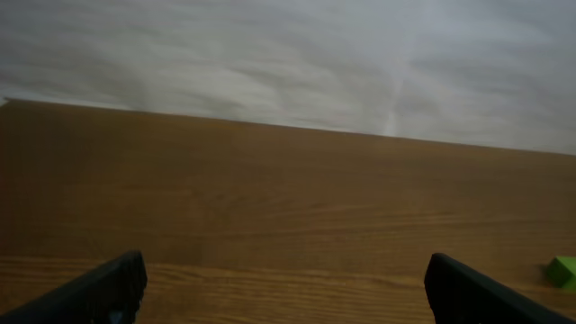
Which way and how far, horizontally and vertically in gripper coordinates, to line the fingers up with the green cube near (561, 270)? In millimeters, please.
Right by 315 mm; down by 184 mm.
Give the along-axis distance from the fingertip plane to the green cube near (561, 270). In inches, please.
7.1 in.
